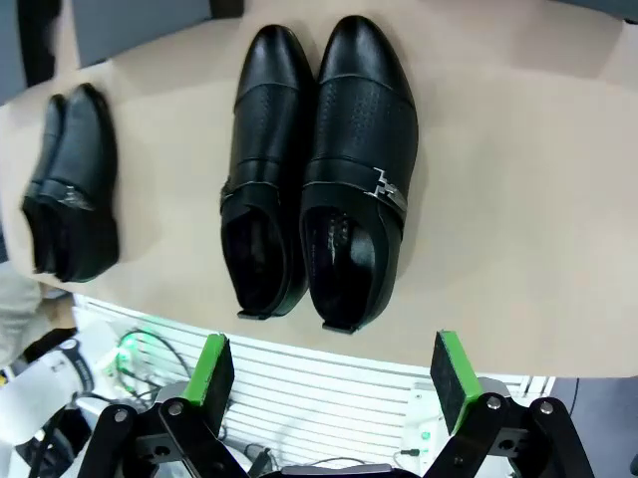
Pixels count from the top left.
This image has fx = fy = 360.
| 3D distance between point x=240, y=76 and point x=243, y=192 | 12.5 cm |
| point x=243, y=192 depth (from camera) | 28.0 cm |
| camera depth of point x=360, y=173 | 25.9 cm |
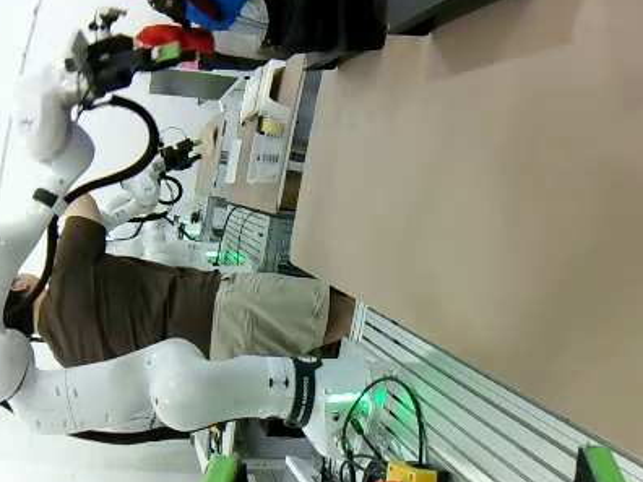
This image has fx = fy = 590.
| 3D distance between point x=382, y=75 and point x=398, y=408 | 54.2 cm |
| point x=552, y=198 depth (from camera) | 46.6 cm |
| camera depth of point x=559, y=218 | 45.7 cm |
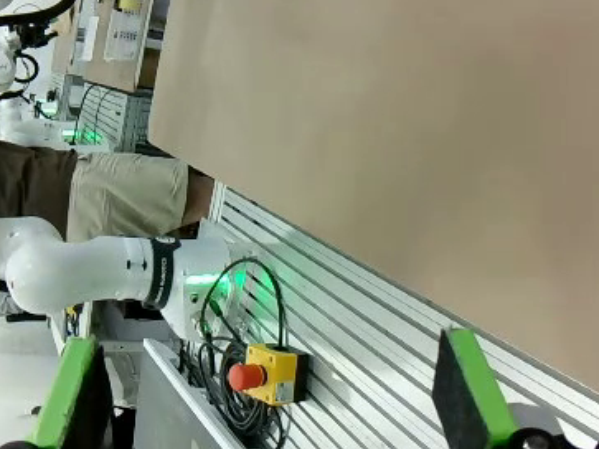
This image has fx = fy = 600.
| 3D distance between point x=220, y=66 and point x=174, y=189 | 93.2 cm |
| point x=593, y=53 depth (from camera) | 33.2 cm |
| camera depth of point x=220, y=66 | 85.8 cm |
